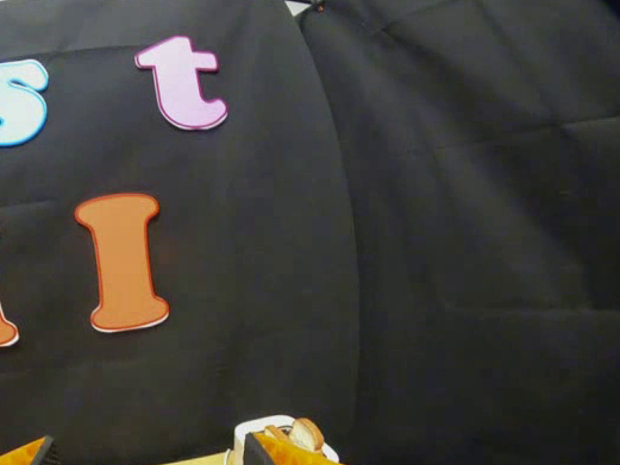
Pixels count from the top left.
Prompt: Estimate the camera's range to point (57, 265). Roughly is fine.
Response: 589 mm

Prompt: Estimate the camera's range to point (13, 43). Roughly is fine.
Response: 544 mm

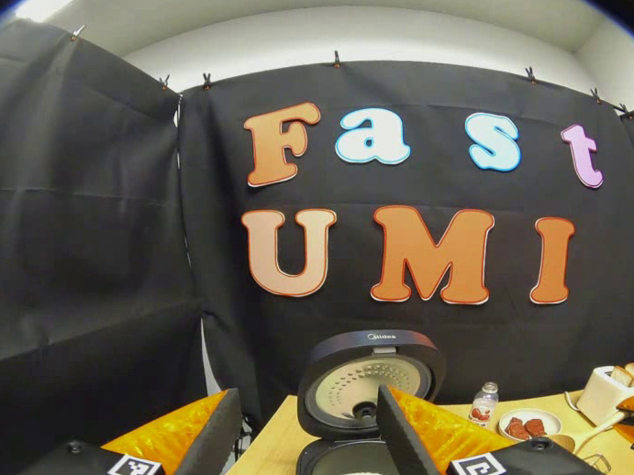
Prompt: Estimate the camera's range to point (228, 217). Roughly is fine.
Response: 916 mm

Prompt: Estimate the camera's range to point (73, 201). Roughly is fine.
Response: 514 mm

